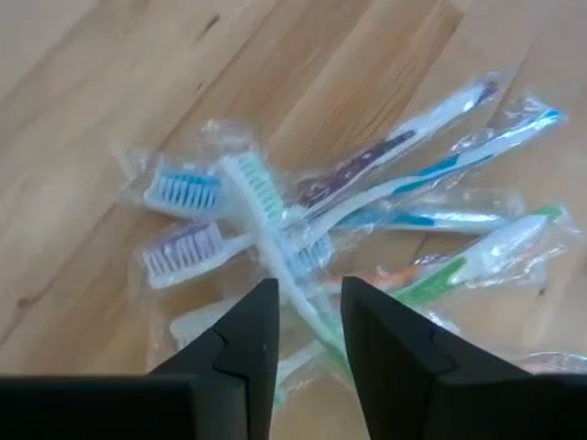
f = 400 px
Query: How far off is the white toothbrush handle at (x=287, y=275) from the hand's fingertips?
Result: about 1.9 inches
